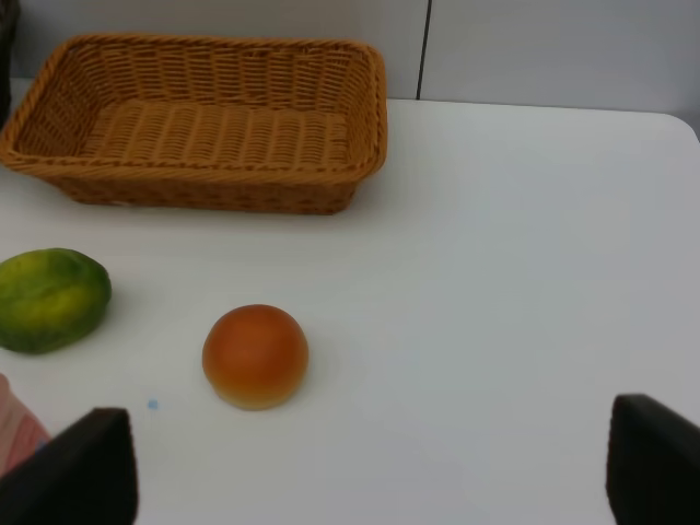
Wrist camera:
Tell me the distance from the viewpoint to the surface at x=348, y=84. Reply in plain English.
The camera sees the surface at x=348, y=84 at a depth of 0.614 metres.
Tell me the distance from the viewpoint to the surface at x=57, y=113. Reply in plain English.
The camera sees the surface at x=57, y=113 at a depth of 0.564 metres.
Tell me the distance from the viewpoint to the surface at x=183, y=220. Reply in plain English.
The camera sees the surface at x=183, y=220 at a depth of 0.533 metres.
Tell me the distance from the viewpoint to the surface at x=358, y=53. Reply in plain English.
The camera sees the surface at x=358, y=53 at a depth of 0.600 metres.
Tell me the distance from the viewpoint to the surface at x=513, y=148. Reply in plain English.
The camera sees the surface at x=513, y=148 at a depth of 0.605 metres.
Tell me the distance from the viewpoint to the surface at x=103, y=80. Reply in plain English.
The camera sees the surface at x=103, y=80 at a depth of 0.621 metres.
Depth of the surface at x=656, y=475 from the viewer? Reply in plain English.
The z-distance from the camera to the surface at x=656, y=475 is 0.102 metres.
